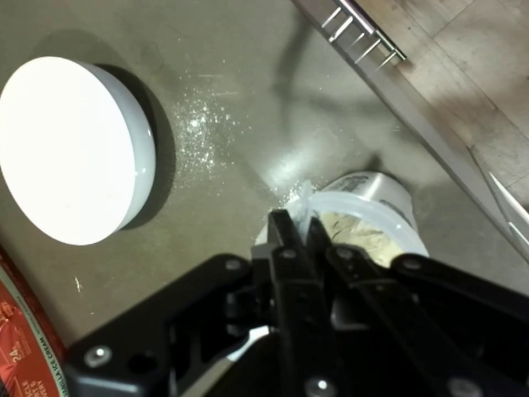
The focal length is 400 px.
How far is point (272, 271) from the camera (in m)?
0.12
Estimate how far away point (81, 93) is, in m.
0.34
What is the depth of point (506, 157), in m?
1.04
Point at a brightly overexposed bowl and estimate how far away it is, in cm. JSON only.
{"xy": [75, 144], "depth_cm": 37.1}
